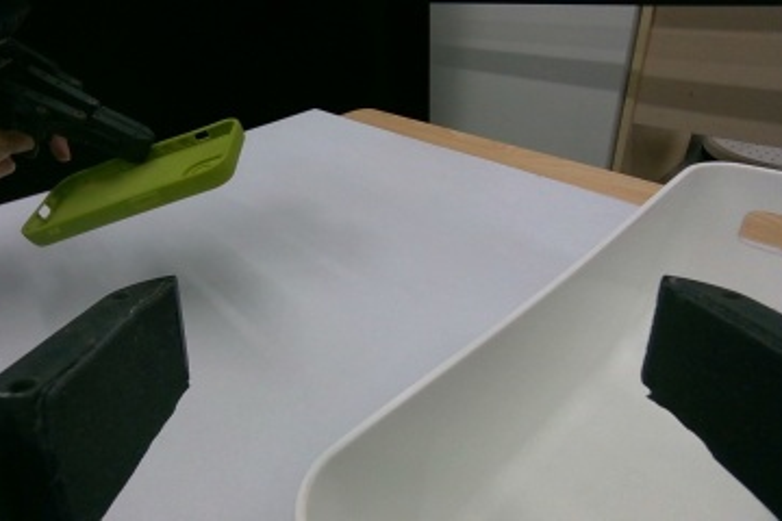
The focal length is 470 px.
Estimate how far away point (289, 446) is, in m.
0.24
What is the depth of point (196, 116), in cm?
111.6
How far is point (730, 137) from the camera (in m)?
1.22
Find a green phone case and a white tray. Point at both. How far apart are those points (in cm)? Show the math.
Green phone case: at (120, 189), depth ≈ 31.4 cm
White tray: at (528, 435), depth ≈ 22.1 cm
Gap across the image ≈ 27.3 cm
Depth gap = 31.4 − 22.1 = 9.3 cm
Total distance = √(gap across the image² + depth gap²) = √(27.3² + 9.3²) = 28.8 cm
